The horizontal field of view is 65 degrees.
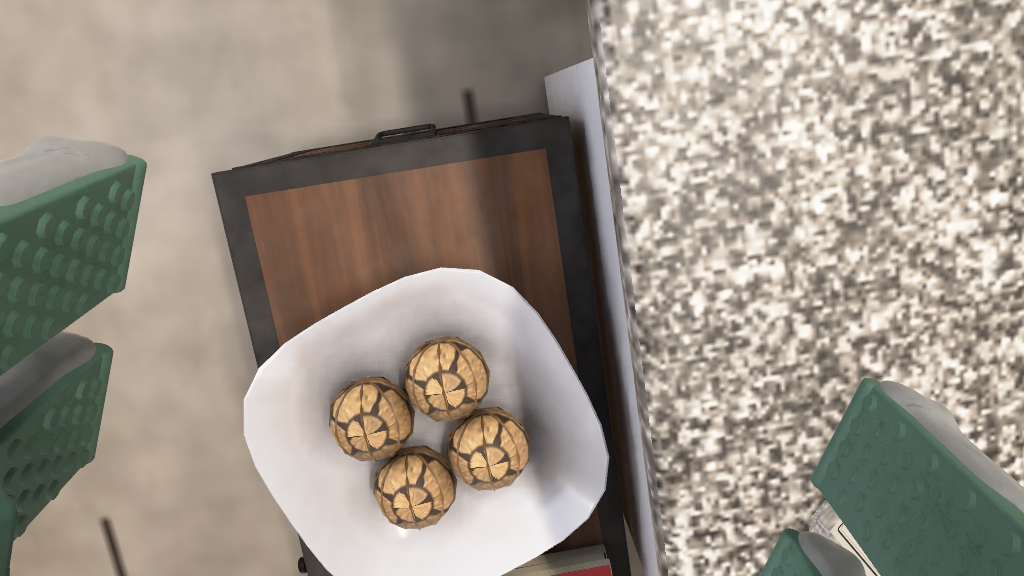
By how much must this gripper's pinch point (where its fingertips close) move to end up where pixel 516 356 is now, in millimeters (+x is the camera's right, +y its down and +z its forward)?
(11, 63, 838)

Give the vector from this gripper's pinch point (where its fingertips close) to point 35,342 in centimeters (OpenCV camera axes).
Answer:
(-5.1, -1.4, -3.3)

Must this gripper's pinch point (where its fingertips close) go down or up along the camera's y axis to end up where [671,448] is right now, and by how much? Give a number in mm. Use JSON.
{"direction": "down", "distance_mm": 94}

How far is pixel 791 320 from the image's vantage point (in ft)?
1.808

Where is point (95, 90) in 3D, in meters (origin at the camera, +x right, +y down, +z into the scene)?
(-0.708, -0.336, 1.354)

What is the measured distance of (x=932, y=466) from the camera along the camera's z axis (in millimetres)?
106

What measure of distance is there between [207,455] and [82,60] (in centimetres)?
73.5

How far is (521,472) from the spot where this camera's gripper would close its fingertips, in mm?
860

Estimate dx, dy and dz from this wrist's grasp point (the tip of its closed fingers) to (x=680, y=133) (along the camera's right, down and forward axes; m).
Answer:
(0.115, -0.121, 0.392)

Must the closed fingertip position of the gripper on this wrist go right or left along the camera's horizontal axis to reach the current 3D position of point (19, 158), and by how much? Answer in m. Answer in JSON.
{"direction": "left", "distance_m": 0.055}

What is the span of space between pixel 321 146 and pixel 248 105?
5.49 inches

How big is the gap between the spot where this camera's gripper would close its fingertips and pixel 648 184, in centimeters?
41.9

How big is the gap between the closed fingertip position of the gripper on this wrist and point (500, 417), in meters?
0.828

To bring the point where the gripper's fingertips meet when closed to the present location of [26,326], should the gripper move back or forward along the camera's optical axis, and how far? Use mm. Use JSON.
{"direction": "back", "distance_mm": 36}

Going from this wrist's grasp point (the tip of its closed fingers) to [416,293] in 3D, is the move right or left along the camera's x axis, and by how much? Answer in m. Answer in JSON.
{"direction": "left", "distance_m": 0.104}

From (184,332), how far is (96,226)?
146.1 centimetres

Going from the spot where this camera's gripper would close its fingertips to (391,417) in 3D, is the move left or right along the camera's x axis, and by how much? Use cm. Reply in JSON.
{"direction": "left", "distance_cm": 13.3}

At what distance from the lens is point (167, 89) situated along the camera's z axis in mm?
1358

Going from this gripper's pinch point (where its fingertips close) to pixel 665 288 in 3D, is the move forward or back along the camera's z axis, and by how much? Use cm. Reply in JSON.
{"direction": "forward", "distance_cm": 41.5}

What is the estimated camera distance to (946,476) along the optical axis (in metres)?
0.104
